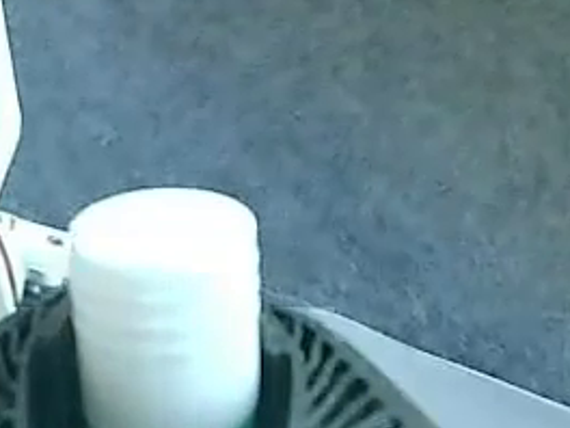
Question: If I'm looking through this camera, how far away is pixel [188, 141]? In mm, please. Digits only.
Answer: 473

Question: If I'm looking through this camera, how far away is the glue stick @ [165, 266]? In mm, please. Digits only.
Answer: 109

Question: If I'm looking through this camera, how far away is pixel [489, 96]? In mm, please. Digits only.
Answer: 467

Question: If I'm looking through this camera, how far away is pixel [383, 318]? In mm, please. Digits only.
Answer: 408

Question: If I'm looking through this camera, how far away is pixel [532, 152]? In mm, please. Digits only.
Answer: 445

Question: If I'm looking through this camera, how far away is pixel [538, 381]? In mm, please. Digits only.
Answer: 385

